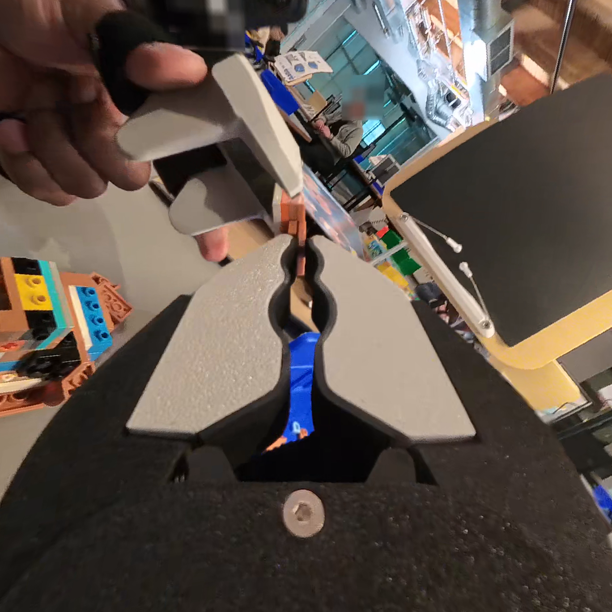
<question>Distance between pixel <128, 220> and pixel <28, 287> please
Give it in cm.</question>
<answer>17.0</answer>
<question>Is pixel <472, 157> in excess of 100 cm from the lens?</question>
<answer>No</answer>
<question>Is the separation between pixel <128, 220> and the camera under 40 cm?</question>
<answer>Yes</answer>
